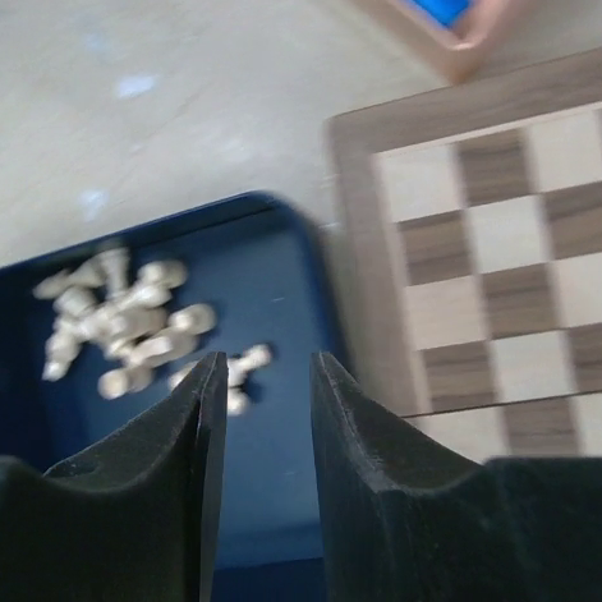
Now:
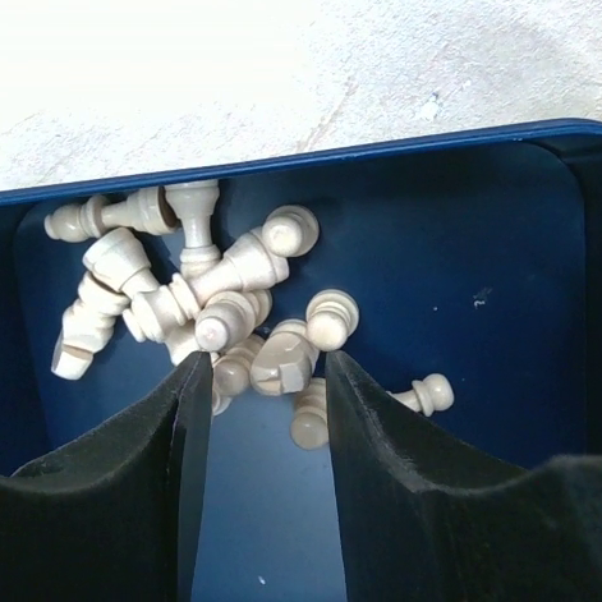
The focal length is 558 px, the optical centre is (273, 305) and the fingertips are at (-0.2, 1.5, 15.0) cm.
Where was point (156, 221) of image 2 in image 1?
[95, 278]
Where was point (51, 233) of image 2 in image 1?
[38, 294]
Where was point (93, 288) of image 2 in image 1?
[64, 320]
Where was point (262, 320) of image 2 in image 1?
[162, 324]
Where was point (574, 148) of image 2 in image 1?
[276, 207]
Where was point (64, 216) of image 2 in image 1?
[46, 283]
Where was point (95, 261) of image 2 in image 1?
[62, 305]
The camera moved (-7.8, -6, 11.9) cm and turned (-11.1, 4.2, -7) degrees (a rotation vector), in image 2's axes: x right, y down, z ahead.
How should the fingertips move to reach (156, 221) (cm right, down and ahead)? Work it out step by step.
In image 1: (95, 278)
Lens distortion: small
Corrected for the turn = (95, 278) rotated by (11.1, -4.2, 7) degrees = (54, 139)
Disparity in x = 54 - 156 = -102 px
Pixels from centre = 54 - 273 = -219 px
Depth = (focal length * move right - pixels from centre * move ahead) / disparity = (558 * (-7.8) - (-219) * 11.9) / (-102) = (-4352.4 - (-2606.1)) / (-102) = -1746.3 / (-102) = 17.1 cm
Right of the camera = (x - centre x) * depth / focal length = (156 - 273) * 17.1 / 558 = -3.6 cm
Down from the camera = (y - centre y) * depth / focal length = (221 - 305) * 17.1 / 558 = -2.6 cm
From the fingertips = (right, down, depth) - fingertips = (-3.6, -2.6, 17.1) - (-0.2, 1.5, 15.0) = (-3.4, -4.1, 2.1) cm
Between the fingers? no
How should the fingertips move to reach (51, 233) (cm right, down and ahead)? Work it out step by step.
In image 1: (38, 294)
Lens distortion: small
Corrected for the turn = (38, 294) rotated by (11.1, -4.2, 7) degrees = (-9, 148)
Disparity in y = 148 - 233 = -85 px
Pixels from centre = 148 - 305 = -157 px
Depth = (focal length * move down - pixels from centre * move ahead) / disparity = (558 * (-6) - (-157) * 11.9) / (-85) = (-3348 - (-1868.3)) / (-85) = -1479.7 / (-85) = 17.4 cm
Right of the camera = (x - centre x) * depth / focal length = (51 - 273) * 17.4 / 558 = -6.9 cm
Down from the camera = (y - centre y) * depth / focal length = (233 - 305) * 17.4 / 558 = -2.2 cm
From the fingertips = (right, down, depth) - fingertips = (-6.9, -2.2, 17.4) - (-0.2, 1.5, 15.0) = (-6.7, -3.7, 2.4) cm
Between the fingers? no
